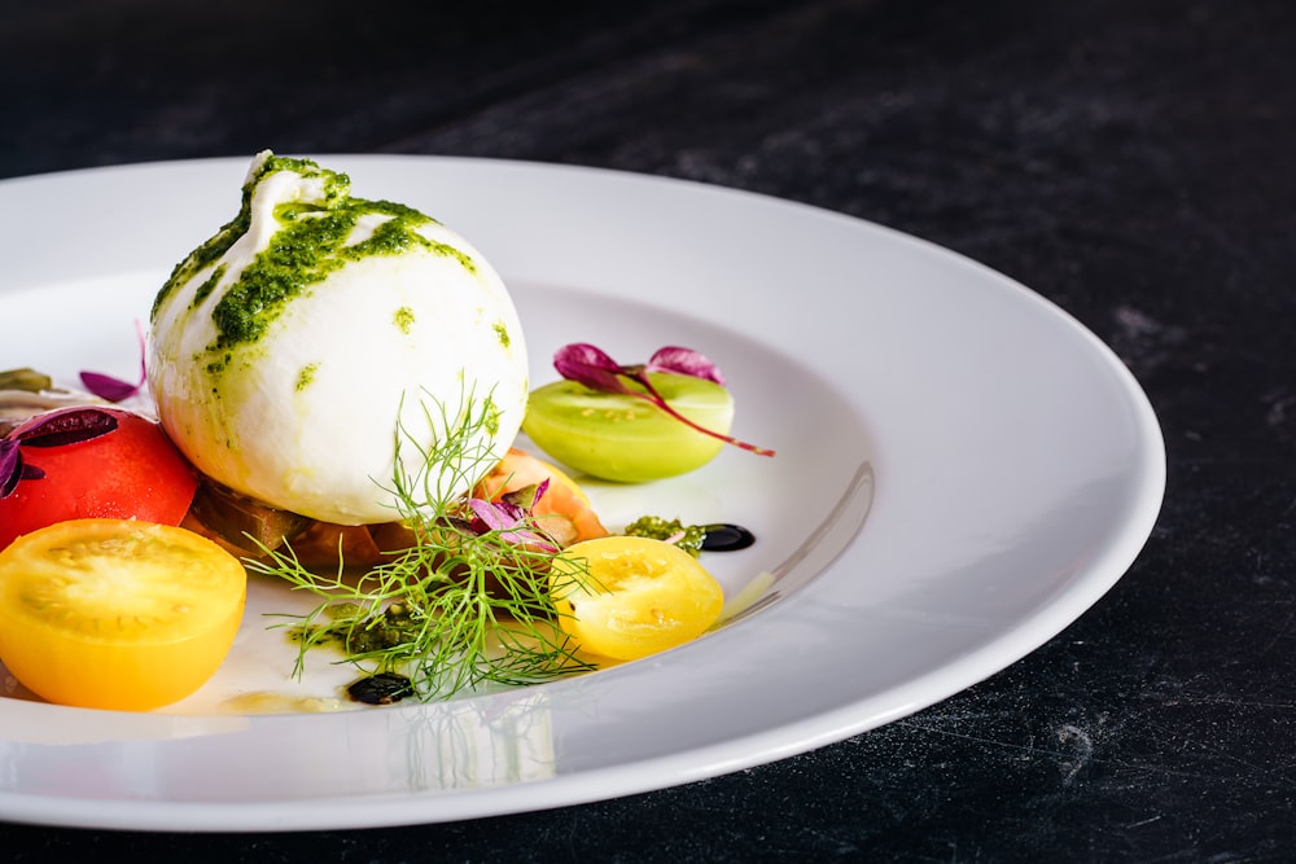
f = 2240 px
### Tell me the distance from the camera to the green herb garnish at pixel [442, 580]. Reply in plain English.
Along the camera's viewing axis, the green herb garnish at pixel [442, 580] is 0.382 metres out.

### Tell me the distance from the camera to the green tomato half at pixel [629, 426]. Reply in plain English.
Along the camera's viewing axis, the green tomato half at pixel [629, 426] is 0.434 metres out.

### Tell me the distance from the camera to the purple microgreen leaf at pixel [662, 360]. Reply in plain English.
Along the camera's viewing axis, the purple microgreen leaf at pixel [662, 360] is 0.456 metres out.

### Tell me the distance from the camera to the white cheese ball at pixel [335, 352]. Reply in plain English.
Along the camera's viewing axis, the white cheese ball at pixel [335, 352] is 0.382 metres out.

